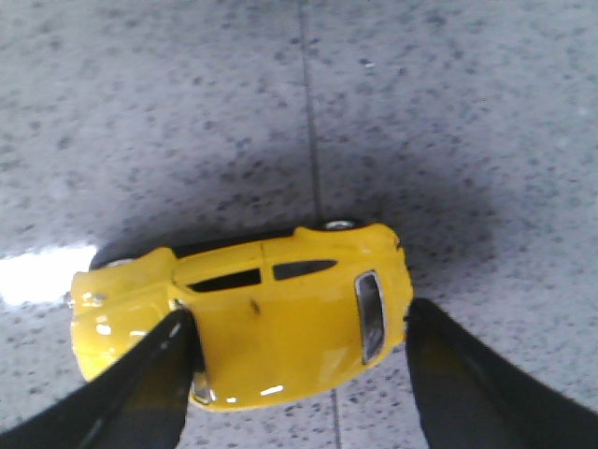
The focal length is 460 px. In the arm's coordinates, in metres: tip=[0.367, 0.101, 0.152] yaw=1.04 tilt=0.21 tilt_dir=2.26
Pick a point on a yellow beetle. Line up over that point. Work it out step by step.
Yellow beetle: at (297, 312)
Going straight down, the gripper lands at: (307, 340)
Offset right in the image ≈ -0.002 m
Offset up in the image ≈ 0.008 m
Image right, in the arm's axes = (cos(yaw), sin(yaw)) = (cos(1.04), sin(1.04)) = (0.506, 0.862)
Image up, in the arm's axes = (-sin(yaw), cos(yaw)) = (-0.862, 0.506)
Move = offset right · image right + offset up · image up = -0.002 · (0.506, 0.862) + 0.008 · (-0.862, 0.506) = (-0.008, 0.002) m
New position = tip + move = (0.367, 0.101) + (-0.008, 0.002) = (0.359, 0.103) m
Length of the move = √((-0.008)² + 0.002²) = 0.008 m
Already lined up (within 0.02 m)? 0.008 < 0.02, so yes
